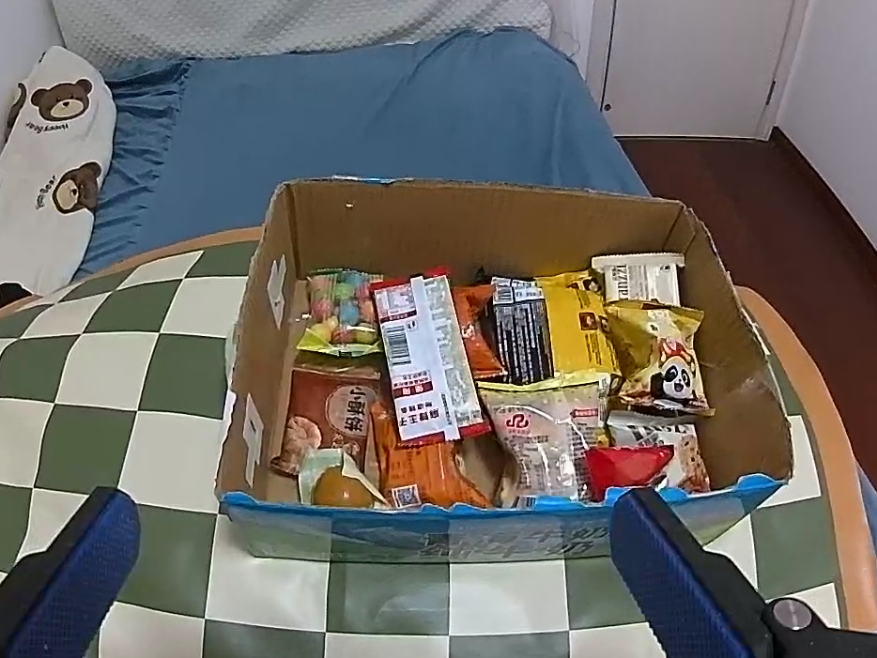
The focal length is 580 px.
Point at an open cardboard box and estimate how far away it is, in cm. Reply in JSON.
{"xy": [734, 333], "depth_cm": 34.5}
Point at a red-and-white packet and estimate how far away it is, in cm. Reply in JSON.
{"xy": [429, 361], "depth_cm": 38.9}
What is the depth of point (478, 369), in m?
0.408
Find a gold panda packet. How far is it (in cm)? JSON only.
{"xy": [664, 361], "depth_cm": 35.4}
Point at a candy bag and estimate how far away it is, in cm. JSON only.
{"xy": [340, 310], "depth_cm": 43.5}
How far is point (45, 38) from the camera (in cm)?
137.9
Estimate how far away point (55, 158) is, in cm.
116.7
